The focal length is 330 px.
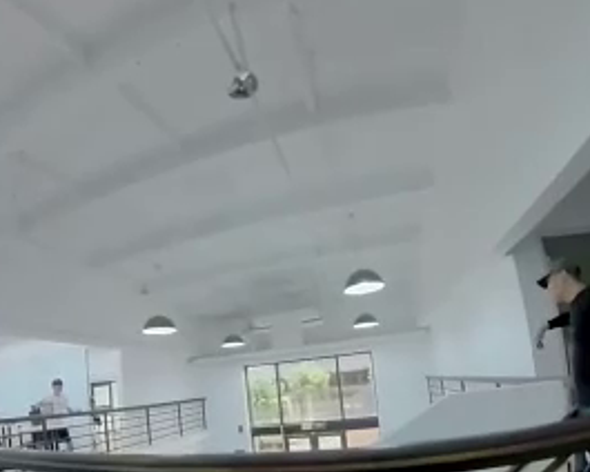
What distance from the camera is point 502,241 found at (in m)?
2.718

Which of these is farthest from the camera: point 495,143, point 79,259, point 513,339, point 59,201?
point 79,259

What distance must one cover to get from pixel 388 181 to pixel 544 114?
253.8cm

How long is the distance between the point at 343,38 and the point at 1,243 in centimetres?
438.5

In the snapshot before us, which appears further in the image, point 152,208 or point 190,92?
point 152,208

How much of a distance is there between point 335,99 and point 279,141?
68.6 centimetres

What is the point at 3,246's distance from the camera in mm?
3542

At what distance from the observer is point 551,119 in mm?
1744

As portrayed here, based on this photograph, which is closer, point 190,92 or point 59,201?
point 190,92

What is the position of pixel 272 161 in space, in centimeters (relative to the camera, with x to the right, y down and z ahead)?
(-23.4, -80.9, 376.0)

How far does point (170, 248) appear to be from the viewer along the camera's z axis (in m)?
4.756

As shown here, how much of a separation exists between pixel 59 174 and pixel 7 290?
1742mm

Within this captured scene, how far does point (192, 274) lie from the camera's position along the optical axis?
5.506 m

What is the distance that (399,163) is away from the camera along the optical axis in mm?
4057

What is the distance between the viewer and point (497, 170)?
2588 mm

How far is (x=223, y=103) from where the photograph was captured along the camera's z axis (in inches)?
118.15

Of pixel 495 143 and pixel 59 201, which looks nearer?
pixel 495 143

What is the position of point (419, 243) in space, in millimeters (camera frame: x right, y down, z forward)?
(1948, 63, 5258)

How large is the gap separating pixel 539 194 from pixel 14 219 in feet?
17.352

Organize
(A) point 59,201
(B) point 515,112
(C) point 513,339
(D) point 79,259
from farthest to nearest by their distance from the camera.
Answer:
(D) point 79,259, (A) point 59,201, (C) point 513,339, (B) point 515,112

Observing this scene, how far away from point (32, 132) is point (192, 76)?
150.1 cm

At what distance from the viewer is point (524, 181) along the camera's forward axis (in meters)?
2.193

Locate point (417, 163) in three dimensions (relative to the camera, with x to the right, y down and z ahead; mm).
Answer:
(1441, -900, 4076)
